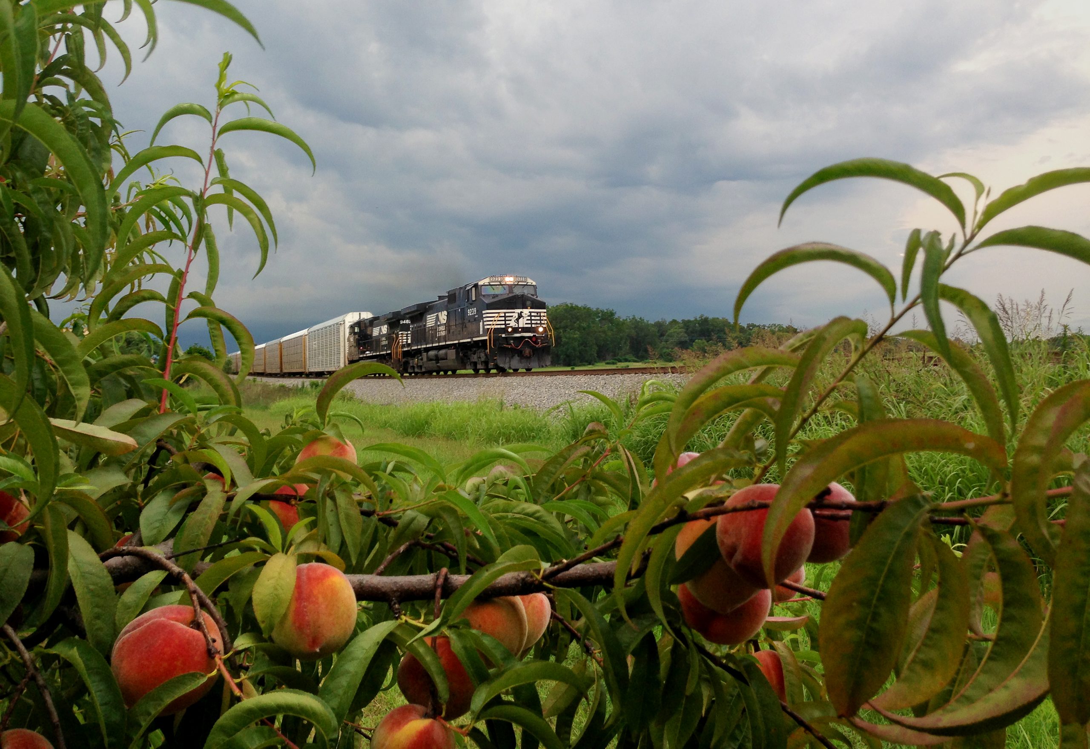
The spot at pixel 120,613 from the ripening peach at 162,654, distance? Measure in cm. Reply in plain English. My estimate is 3.5 cm.
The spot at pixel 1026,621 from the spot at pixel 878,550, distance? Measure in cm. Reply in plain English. My estimate is 8.8 cm.
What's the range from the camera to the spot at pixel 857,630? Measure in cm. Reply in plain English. The camera is 44.8 cm from the spot at pixel 857,630.
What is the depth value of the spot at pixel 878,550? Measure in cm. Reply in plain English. Maybe 44.8 cm.
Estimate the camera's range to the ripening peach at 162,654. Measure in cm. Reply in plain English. Its depth is about 47.9 cm.
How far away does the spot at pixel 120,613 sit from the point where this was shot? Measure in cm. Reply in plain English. Somewhere near 48.5 cm.
